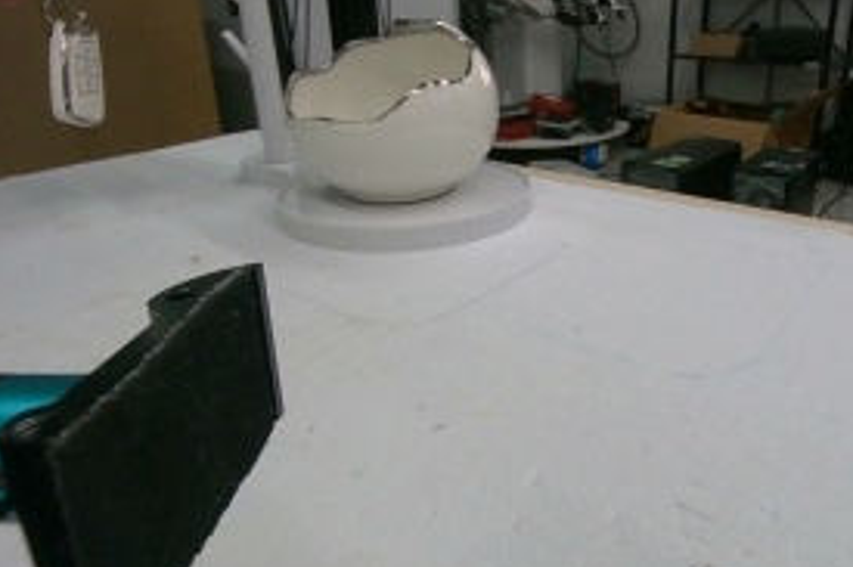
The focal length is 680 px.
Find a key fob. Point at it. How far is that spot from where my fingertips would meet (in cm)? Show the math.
Where the fingertips would meet: at (576, 302), depth ≈ 11.2 cm
Key fob: at (72, 38), depth ≈ 40.8 cm
Ahead = object depth - fingertip depth = 40.8 - 11.2 = 29.6 cm
Right of the fingertips ≈ -28.4 cm
Down from the fingertips ≈ -14.3 cm
Straight-line distance = √(ahead² + right² + down²) = √(29.6² + (-28.4)² + (-14.3)²) = 43.4 cm
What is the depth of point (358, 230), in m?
0.38
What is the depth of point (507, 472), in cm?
20.7
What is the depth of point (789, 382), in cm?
24.9
